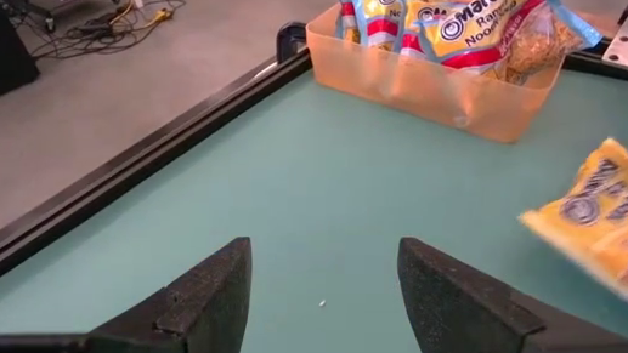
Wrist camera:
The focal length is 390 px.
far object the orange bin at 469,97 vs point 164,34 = Point 164,34.
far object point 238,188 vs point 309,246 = Point 238,188.
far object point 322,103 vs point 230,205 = Point 322,103.
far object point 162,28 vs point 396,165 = Point 162,28.
